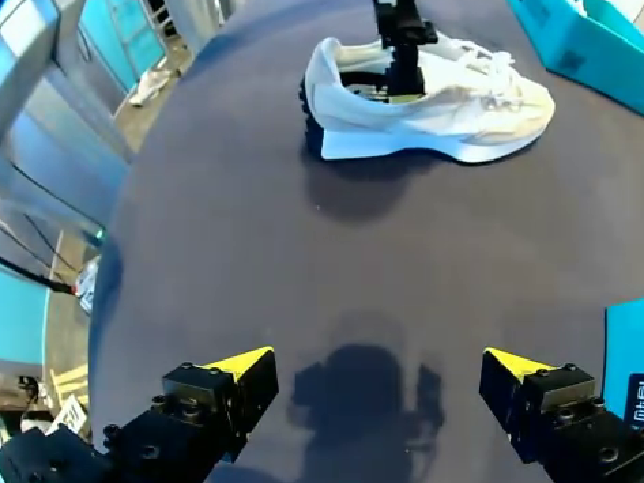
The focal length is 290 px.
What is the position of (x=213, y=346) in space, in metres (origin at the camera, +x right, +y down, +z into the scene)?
(-0.112, 0.101, 0.257)

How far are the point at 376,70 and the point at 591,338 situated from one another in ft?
1.222

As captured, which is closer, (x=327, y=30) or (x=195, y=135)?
(x=195, y=135)

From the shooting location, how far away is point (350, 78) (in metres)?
0.265

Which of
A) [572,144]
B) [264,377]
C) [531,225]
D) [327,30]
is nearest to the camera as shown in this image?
[264,377]

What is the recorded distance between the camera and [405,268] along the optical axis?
25.1 centimetres

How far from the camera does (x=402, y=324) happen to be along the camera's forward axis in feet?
0.774

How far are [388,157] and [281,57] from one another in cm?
26.1

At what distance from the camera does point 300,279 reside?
26.4 cm

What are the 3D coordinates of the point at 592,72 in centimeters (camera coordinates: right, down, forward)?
(45.0, -31.5, 26.3)

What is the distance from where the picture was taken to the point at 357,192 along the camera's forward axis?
0.284 m

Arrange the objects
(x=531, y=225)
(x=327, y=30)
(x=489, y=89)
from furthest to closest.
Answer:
1. (x=327, y=30)
2. (x=531, y=225)
3. (x=489, y=89)

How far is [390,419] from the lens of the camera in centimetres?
21.0

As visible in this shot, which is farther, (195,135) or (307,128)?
(195,135)

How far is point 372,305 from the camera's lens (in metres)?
0.246

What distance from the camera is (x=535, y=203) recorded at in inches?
9.77

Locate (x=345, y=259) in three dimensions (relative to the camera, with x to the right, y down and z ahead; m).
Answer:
(0.021, 0.016, 0.263)

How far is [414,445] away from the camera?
7.78 inches

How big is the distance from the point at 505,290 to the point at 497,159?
15.1 centimetres

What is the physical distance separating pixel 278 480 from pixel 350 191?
0.991 feet

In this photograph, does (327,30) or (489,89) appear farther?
(327,30)

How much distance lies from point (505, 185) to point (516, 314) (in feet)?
0.463

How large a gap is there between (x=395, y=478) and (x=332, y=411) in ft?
0.295
